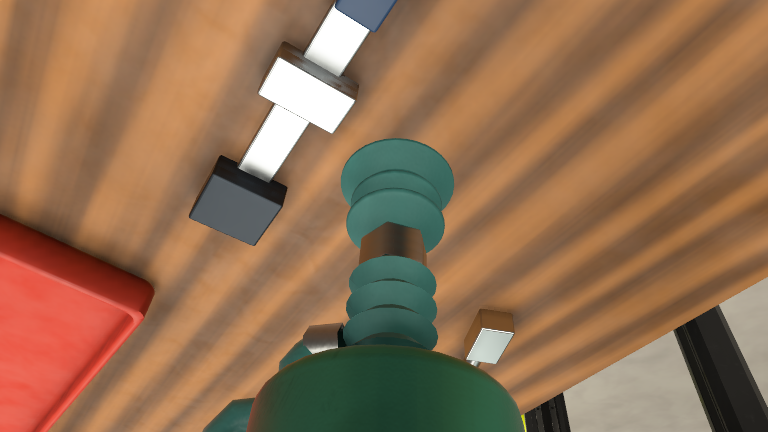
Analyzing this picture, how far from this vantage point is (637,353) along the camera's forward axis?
6.565 feet

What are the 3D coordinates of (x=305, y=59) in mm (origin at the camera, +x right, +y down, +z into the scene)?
(-45, -91, 327)

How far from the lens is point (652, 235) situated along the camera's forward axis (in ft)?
1.374

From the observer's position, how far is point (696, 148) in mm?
364

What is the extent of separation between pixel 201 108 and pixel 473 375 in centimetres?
32.9

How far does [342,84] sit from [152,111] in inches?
5.10

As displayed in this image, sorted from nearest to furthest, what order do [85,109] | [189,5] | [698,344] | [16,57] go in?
[189,5], [16,57], [85,109], [698,344]

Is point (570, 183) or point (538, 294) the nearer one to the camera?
point (570, 183)

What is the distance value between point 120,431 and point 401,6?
0.628 meters

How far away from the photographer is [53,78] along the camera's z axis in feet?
1.155

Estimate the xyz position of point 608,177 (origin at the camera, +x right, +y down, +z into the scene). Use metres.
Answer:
(0.152, -0.026, 0.384)

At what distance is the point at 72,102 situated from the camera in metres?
0.364

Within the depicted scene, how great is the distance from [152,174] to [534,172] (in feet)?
0.878

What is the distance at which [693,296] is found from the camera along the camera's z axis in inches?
18.26

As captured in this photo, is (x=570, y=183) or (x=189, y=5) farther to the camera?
(x=570, y=183)

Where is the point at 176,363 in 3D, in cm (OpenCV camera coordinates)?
(-21.1, 15.0, 57.5)

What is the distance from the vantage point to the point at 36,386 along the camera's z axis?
1.987ft

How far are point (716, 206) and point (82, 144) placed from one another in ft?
1.449

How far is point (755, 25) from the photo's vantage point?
12.10 inches

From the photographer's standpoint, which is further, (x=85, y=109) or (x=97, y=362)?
(x=97, y=362)

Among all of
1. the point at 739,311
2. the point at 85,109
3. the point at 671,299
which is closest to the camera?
the point at 85,109

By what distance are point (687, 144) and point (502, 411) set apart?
0.349 m

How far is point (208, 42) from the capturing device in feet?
1.083
